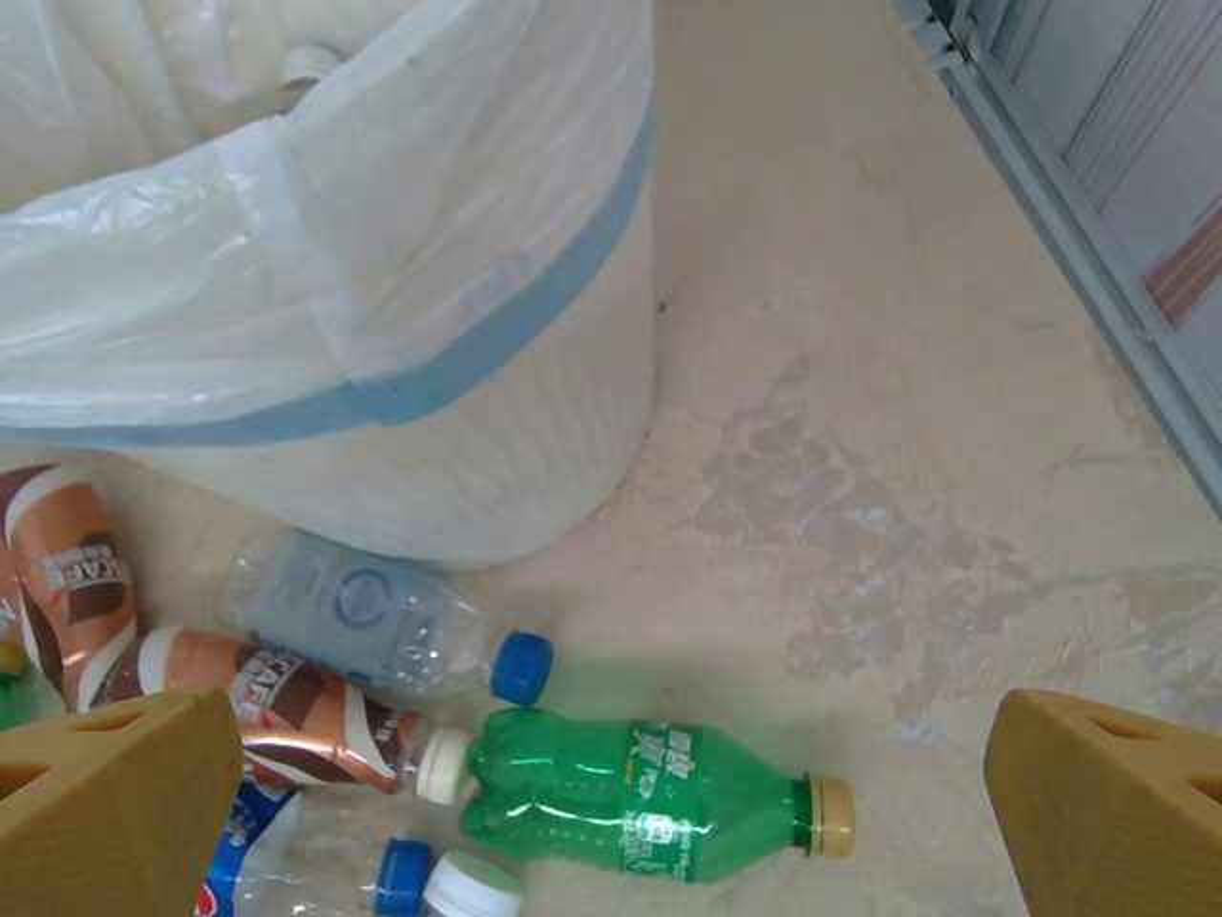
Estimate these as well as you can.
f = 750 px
### Set the gripper width for the blue cap at column 524, row 660: how wide is it? No need to be exact. Don't use digits.
one inch

### Estimate depth: the blue cap at column 524, row 660. No need to be exact. Don't use digits.
thirteen inches

### the depth at the blue label at column 256, row 807? No need to be exact. Don't use digits.
thirteen inches

